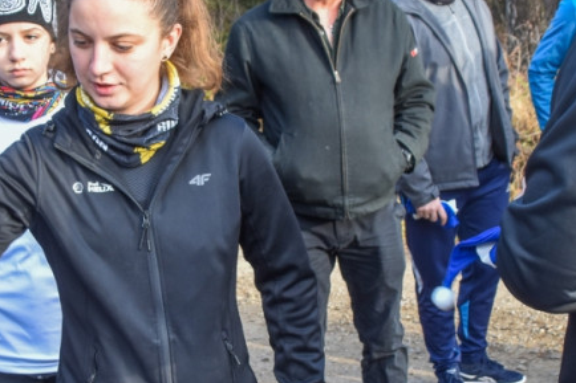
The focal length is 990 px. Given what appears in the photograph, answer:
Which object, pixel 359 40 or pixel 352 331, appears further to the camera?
pixel 352 331

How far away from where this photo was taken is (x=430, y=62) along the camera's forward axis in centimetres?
467

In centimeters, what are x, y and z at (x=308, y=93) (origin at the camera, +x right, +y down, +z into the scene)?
(7, -37, 376)

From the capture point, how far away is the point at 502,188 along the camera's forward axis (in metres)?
4.84

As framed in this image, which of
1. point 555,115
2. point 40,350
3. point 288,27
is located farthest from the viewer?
point 288,27

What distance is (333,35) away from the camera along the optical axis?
12.5ft

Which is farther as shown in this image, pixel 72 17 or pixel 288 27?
pixel 288 27

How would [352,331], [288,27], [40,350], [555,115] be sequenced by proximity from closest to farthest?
1. [555,115]
2. [40,350]
3. [288,27]
4. [352,331]

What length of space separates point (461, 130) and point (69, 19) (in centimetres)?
279

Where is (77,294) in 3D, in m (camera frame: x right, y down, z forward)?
(-0.47, 0.23, 2.17)

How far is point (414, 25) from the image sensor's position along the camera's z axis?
4663 mm

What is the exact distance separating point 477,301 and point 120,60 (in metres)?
3.15

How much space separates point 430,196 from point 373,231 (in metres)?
0.61

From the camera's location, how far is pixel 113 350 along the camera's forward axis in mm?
2147

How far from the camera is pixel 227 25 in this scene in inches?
778

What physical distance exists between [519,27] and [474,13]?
894cm

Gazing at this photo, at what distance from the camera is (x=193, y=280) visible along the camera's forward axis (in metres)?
2.17

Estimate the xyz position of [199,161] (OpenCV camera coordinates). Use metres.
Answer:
(-0.20, -0.07, 2.22)

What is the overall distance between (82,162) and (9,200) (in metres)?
0.18

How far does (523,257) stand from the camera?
1.87 metres

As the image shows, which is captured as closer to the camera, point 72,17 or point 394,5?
point 72,17

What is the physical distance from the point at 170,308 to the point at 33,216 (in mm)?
370

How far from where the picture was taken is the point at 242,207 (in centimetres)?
229
